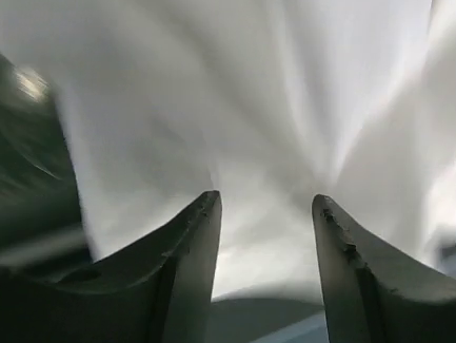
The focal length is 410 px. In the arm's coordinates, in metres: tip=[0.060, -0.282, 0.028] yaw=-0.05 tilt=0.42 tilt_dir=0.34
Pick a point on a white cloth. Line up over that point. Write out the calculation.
White cloth: pixel (273, 50)
Going straight down, the gripper lands at: (248, 170)
Error right in the picture: about 0.010 m
Error up in the picture: about 0.049 m
Picture right, in the arm's axes = (cos(yaw), sin(yaw)) = (cos(-0.05), sin(-0.05)) = (0.999, -0.050)
Picture up, in the arm's axes = (-sin(yaw), cos(yaw)) = (0.050, 0.999)
Move = error right * picture right + error up * picture up = 0.010 * (0.999, -0.050) + 0.049 * (0.050, 0.999) = (0.012, 0.048) m
Target = tip + move = (0.060, -0.282) + (0.012, 0.048) = (0.072, -0.234) m
Length of the move = sqrt(0.012^2 + 0.048^2) = 0.049 m
Already lined up (within 0.02 m)? 0.049 >= 0.02, so no
